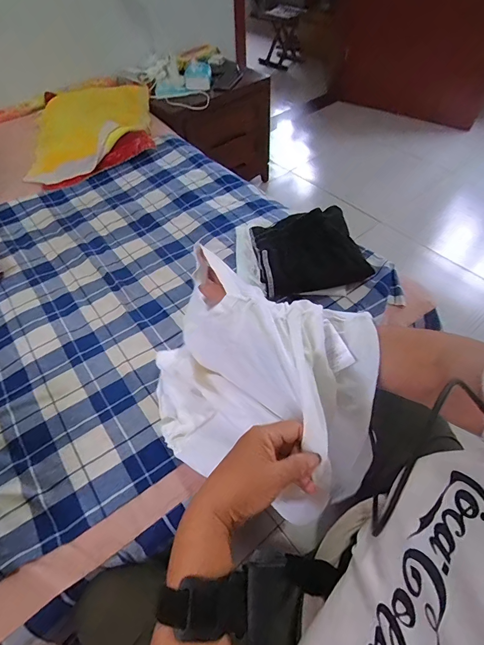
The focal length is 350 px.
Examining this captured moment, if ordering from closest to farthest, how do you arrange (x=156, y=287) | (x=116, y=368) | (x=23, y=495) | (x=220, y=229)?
(x=23, y=495), (x=116, y=368), (x=156, y=287), (x=220, y=229)

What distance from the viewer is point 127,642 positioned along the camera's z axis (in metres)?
0.478

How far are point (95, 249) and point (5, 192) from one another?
0.471 meters

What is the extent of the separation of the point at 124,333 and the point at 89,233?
0.358 meters

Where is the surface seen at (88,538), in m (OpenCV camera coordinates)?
(-0.221, 0.312, 0.510)

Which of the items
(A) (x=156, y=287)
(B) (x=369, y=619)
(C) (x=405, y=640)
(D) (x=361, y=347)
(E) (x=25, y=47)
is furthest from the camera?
(E) (x=25, y=47)

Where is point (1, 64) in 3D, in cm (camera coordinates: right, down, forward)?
(-82.7, -88.7, 121.5)

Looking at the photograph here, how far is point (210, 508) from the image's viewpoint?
283 millimetres

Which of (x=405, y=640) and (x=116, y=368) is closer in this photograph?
(x=405, y=640)

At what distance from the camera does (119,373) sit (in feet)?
2.156

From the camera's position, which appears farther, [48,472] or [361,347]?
[48,472]

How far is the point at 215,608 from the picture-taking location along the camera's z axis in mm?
257

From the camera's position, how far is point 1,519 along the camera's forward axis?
0.514 m

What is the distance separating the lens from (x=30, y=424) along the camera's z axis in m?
0.600

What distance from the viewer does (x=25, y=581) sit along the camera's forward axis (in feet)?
1.571

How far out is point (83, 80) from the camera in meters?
1.354

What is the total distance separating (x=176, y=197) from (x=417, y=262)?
0.912 meters

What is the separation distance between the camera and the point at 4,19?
115.9 cm

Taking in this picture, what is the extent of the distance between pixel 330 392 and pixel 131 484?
0.341 metres

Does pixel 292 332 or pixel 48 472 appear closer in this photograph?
pixel 292 332

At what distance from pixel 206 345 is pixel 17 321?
1.605ft

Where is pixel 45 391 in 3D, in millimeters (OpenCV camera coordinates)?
(-356, 124, 640)

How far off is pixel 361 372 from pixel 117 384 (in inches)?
17.27
